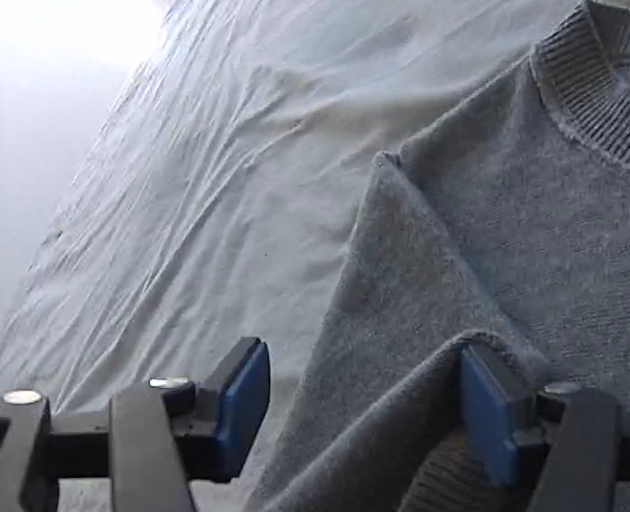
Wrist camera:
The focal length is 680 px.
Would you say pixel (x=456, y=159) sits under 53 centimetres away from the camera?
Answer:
yep
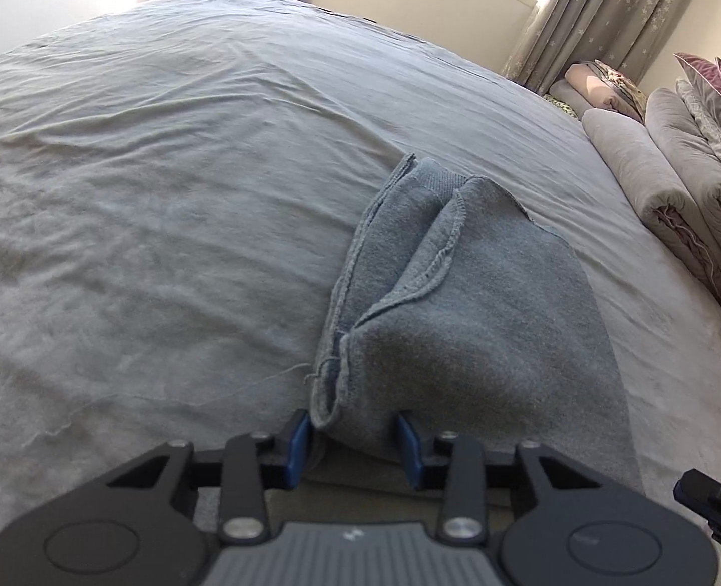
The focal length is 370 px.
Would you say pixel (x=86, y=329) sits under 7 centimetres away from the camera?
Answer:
nope
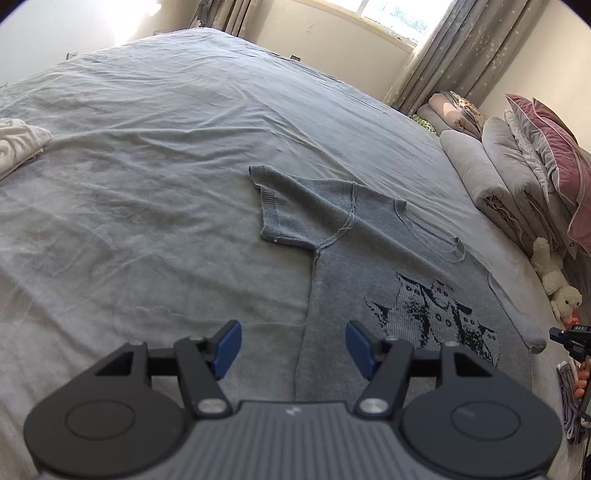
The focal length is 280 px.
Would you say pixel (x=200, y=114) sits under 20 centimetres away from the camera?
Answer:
nope
